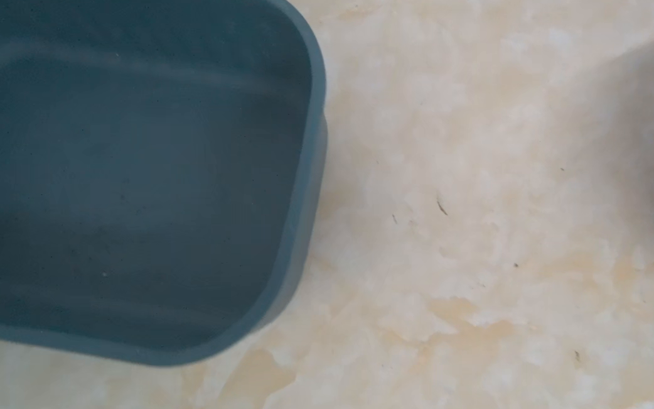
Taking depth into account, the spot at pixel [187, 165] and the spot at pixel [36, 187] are 8.8 cm apart.
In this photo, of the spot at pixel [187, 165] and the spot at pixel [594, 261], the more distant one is the spot at pixel [187, 165].
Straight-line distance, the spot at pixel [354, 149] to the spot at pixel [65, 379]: 19.5 cm.
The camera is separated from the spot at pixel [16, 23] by 28.5 cm.
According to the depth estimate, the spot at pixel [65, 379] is 25.1 cm from the camera.
